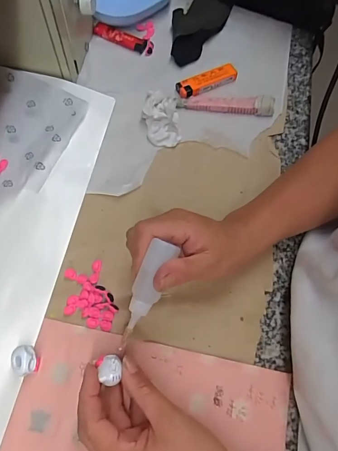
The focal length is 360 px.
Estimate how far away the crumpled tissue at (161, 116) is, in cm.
43.2
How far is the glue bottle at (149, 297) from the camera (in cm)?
29.5
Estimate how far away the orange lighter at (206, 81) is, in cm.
46.7
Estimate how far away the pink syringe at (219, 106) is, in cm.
45.0
